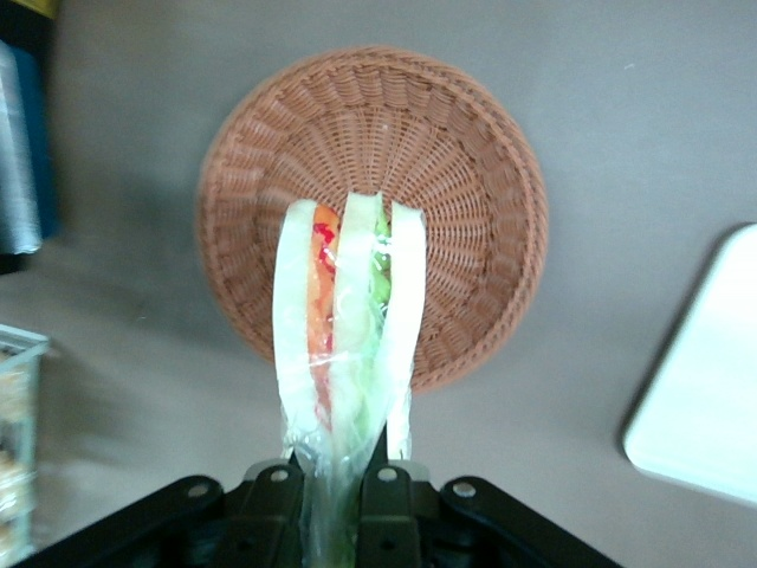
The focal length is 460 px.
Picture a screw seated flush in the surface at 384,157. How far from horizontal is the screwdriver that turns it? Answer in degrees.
89°
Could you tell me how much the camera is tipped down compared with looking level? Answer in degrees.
74°
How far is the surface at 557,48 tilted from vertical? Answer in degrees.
90°
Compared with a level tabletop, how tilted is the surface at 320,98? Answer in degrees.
55°
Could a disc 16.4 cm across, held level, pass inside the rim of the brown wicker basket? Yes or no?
yes
